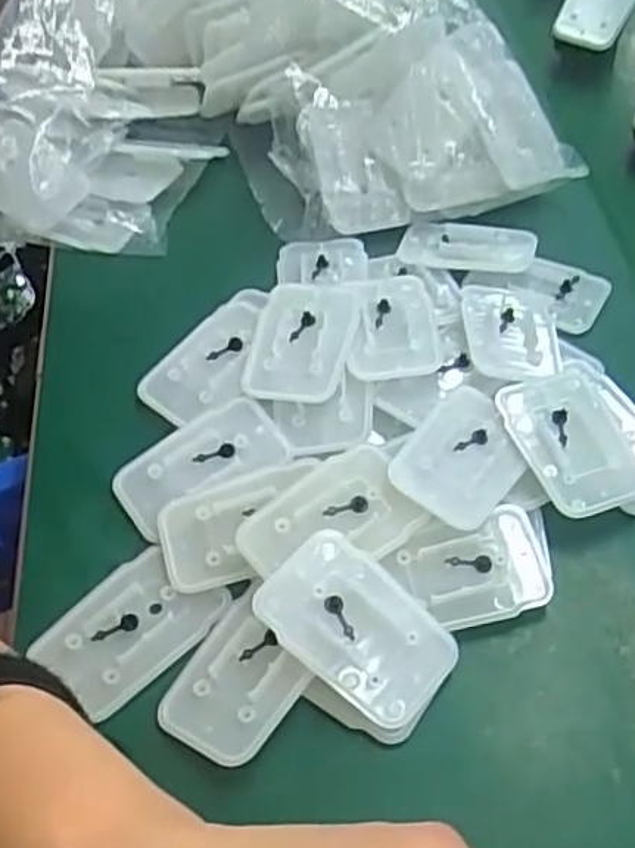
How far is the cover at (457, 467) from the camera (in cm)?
32.9
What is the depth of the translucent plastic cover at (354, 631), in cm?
29.3
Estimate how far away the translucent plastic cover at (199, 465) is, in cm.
33.7
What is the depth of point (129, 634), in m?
0.299
